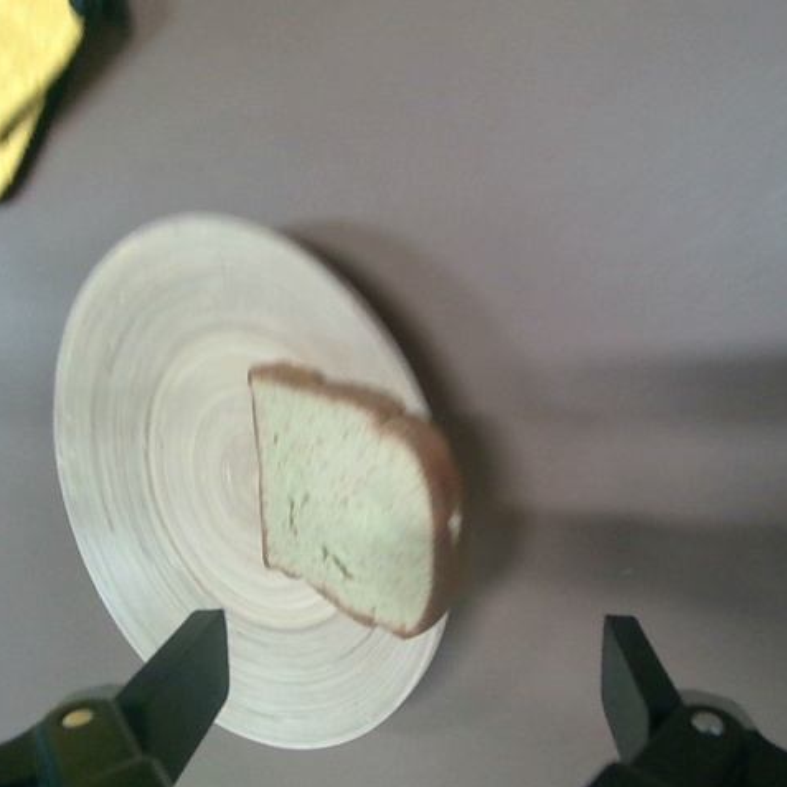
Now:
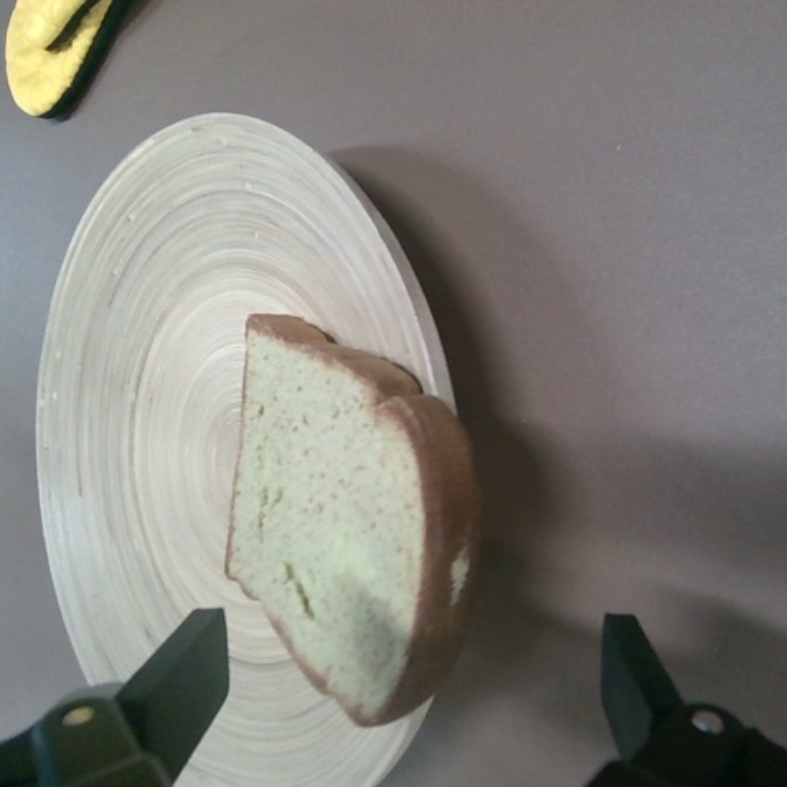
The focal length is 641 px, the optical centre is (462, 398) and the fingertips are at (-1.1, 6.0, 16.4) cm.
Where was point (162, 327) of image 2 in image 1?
[162, 382]
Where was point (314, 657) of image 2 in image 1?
[359, 604]
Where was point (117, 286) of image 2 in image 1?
[115, 355]
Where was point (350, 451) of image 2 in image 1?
[363, 459]
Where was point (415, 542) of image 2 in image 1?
[424, 510]
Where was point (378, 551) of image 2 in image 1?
[398, 522]
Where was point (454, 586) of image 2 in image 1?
[453, 533]
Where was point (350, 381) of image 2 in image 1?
[354, 411]
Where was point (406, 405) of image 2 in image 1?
[402, 421]
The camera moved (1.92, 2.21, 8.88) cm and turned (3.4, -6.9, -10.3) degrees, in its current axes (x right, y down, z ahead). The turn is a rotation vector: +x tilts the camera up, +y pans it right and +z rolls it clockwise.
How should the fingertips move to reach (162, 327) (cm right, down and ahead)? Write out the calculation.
In image 1: (162, 382)
Lens distortion: small
With the camera's turn undone = (162, 382) rotated by (-3.4, 6.9, 10.3) degrees = (255, 376)
Disparity in x = 255 - 162 = 93 px
Pixels from centre = 255 - 462 = -207 px
Depth = (focal length * move right - pixels from centre * move ahead) / disparity = (641 * 1.92 - (-207) * 8.88) / 93 = (1230.72 - (-1838.16)) / 93 = 3068.88 / 93 = 33.0 cm
Right of the camera ~ -15.6 cm
Down from the camera ~ -3.7 cm
From the fingertips = (right, down, depth) - fingertips = (-15.6, -3.7, 33.0) - (-1.1, 6.0, 16.4) = (-14.5, -9.7, 16.6) cm
Would closing now pinch that exact spot? no
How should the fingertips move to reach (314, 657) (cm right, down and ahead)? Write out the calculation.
In image 1: (359, 604)
Lens distortion: small
With the camera's turn undone = (359, 604) rotated by (-3.4, 6.9, 10.3) degrees = (397, 628)
Disparity in x = 397 - 314 = 83 px
Pixels from centre = 397 - 462 = -65 px
Depth = (focal length * move right - pixels from centre * move ahead) / disparity = (641 * 1.92 - (-65) * 8.88) / 83 = (1230.72 - (-577.2)) / 83 = 1807.92 / 83 = 21.8 cm
Right of the camera = (x - centre x) * depth / focal length = (314 - 462) * 21.8 / 641 = -5.0 cm
Down from the camera = (y - centre y) * depth / focal length = (657 - 398) * 21.8 / 641 = 8.8 cm
From the fingertips = (right, down, depth) - fingertips = (-5.0, 8.8, 21.8) - (-1.1, 6.0, 16.4) = (-3.9, 2.8, 5.4) cm
Would closing now pinch that exact spot? no
